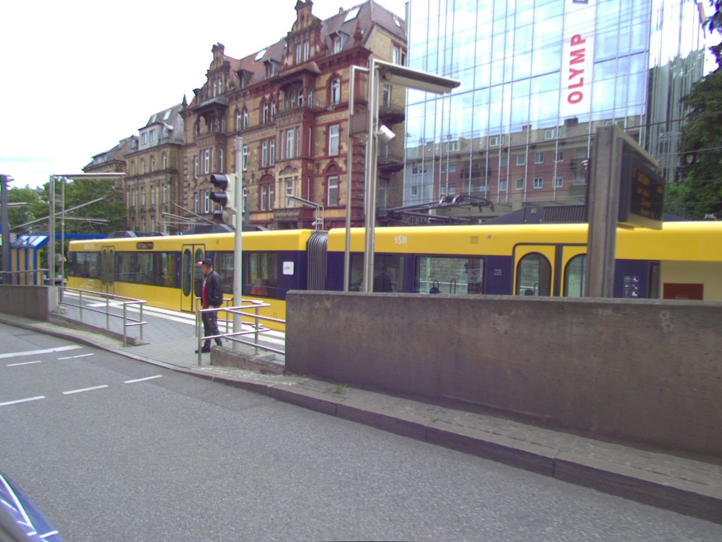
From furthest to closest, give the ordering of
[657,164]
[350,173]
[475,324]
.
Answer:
[657,164] > [350,173] > [475,324]

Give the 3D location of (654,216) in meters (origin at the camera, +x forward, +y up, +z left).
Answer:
(6.19, 0.74, -4.10)

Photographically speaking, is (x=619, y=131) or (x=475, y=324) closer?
(x=619, y=131)

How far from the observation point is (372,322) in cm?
499

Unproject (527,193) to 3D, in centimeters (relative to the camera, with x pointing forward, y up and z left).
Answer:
(2639, 444, -987)

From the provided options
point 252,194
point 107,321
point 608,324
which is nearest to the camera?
point 608,324

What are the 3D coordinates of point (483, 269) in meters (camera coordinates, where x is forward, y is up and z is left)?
(7.55, 0.03, -2.07)

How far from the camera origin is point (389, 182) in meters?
34.7

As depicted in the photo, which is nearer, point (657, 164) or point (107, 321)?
point (107, 321)

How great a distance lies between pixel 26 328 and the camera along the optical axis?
44.1 feet

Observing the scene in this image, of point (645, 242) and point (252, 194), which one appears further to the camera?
point (252, 194)

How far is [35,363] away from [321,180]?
27672 mm

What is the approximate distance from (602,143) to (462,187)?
2676cm

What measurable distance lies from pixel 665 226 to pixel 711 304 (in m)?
3.44

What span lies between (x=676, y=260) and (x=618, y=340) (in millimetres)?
3226

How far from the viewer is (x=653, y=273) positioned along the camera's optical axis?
5943 millimetres

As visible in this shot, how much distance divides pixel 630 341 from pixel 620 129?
1.61 m

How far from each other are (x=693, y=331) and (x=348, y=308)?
10.7 ft

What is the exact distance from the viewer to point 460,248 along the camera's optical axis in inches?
309

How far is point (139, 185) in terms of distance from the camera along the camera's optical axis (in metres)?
56.3

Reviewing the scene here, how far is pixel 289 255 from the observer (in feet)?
35.5

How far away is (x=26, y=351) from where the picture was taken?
31.0ft

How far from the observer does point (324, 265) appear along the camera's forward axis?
10.2 meters
